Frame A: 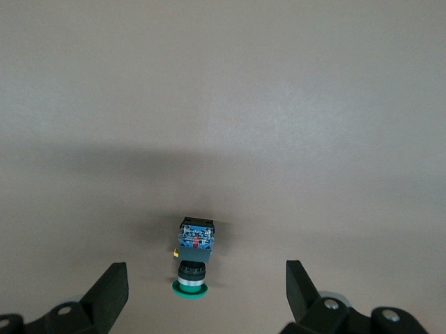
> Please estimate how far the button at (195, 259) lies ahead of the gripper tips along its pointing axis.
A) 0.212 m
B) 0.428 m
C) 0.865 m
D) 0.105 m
D
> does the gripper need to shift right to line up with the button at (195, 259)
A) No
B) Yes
A
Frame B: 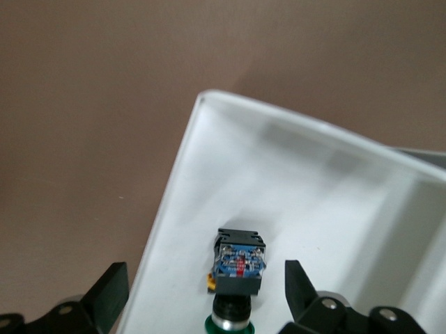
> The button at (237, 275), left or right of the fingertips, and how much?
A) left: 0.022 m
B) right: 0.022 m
B
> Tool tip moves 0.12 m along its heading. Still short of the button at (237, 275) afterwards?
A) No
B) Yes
A
